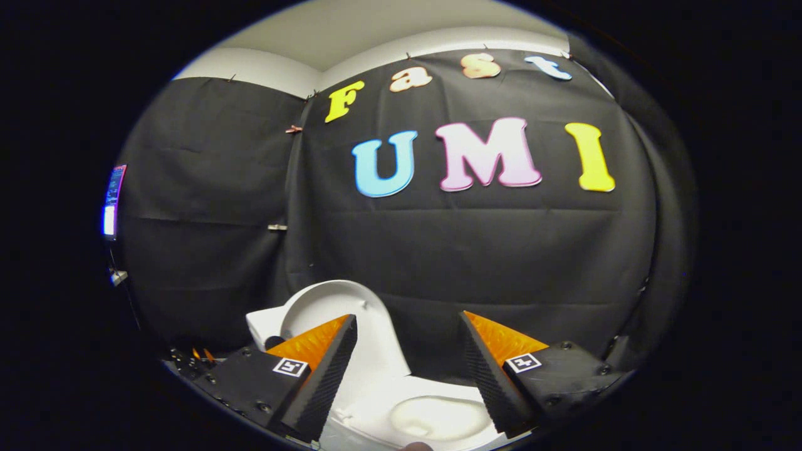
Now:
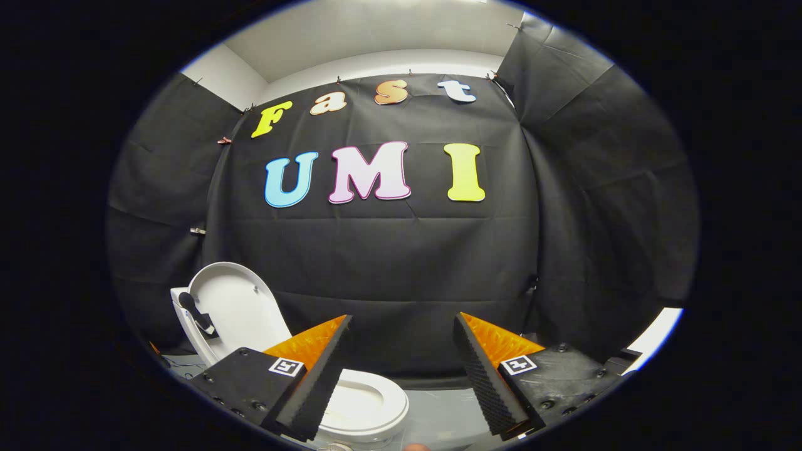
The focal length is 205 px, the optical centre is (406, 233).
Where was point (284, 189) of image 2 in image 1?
[381, 175]
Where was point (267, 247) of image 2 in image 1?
[366, 242]
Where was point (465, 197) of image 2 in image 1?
[597, 186]
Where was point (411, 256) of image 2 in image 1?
[543, 255]
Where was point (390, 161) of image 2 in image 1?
[510, 140]
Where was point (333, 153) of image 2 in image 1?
[437, 131]
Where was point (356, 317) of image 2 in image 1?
hidden
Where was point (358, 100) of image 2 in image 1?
[445, 74]
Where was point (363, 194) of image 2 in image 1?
[484, 180]
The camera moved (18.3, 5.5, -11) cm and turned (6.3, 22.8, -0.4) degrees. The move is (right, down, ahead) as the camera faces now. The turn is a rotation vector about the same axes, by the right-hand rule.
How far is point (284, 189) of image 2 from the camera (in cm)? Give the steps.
In image 1: (381, 175)
Lens distortion: too large to triangulate
Estimated depth ≈ 90.9 cm
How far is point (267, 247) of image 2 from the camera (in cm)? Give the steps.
In image 1: (366, 242)
Lens distortion: too large to triangulate
Estimated depth ≈ 85.2 cm
